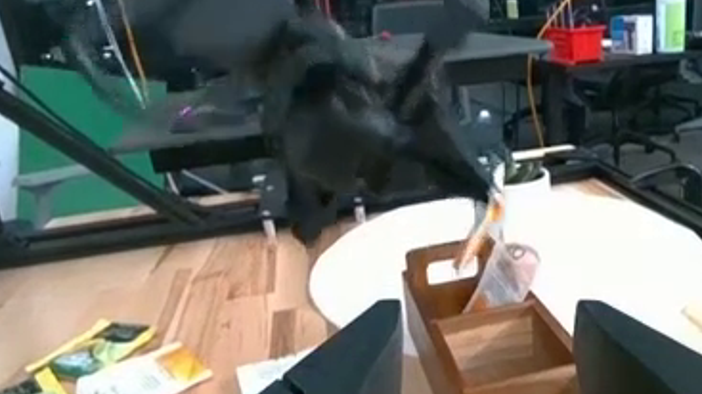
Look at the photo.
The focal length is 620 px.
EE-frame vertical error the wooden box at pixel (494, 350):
down by 169 mm
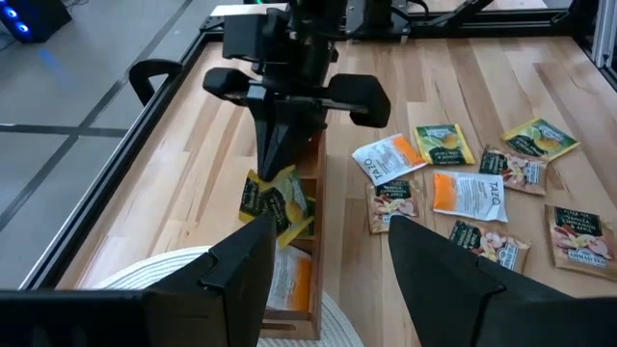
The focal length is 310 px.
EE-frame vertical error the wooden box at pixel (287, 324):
down by 150 mm
